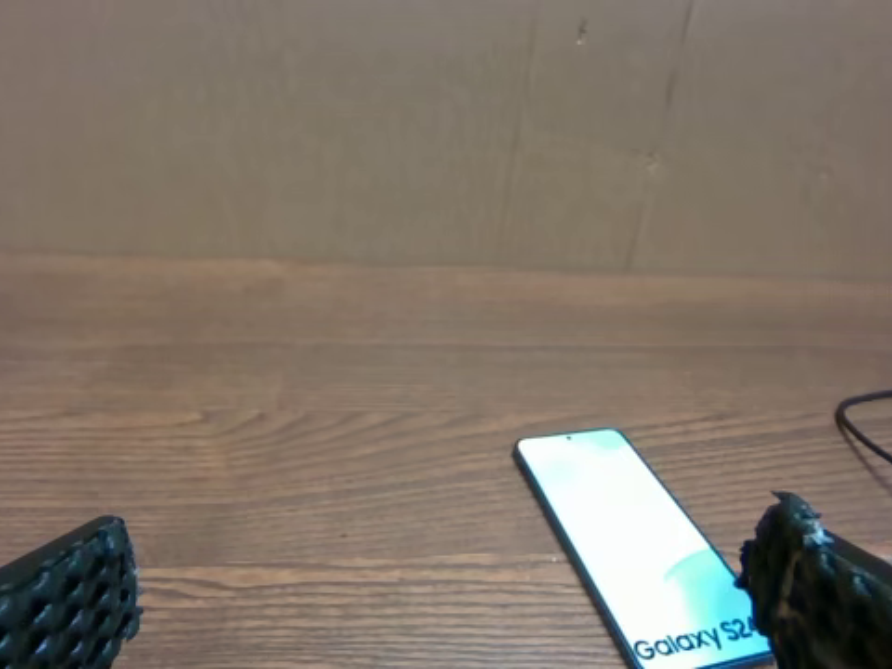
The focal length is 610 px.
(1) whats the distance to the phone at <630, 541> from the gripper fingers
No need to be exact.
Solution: Roughly 25 centimeters.
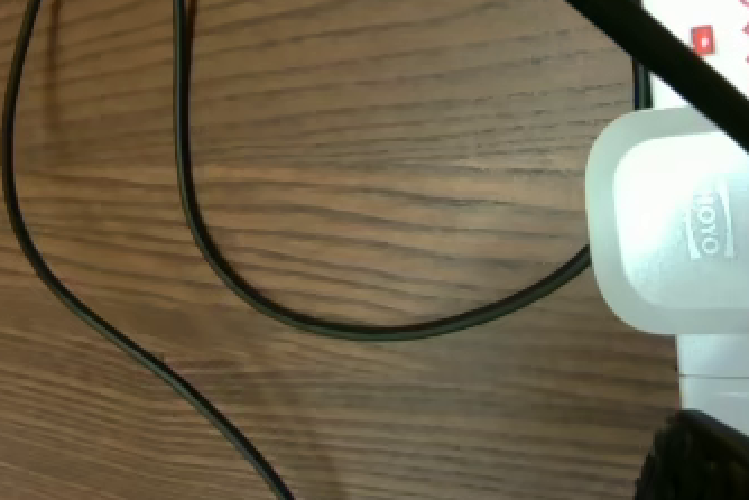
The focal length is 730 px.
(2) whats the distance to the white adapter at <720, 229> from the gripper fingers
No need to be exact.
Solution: Roughly 10 centimeters.
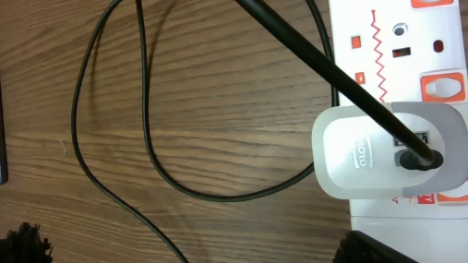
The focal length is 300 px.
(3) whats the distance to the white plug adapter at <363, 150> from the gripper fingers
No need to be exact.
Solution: Roughly 10 centimeters.
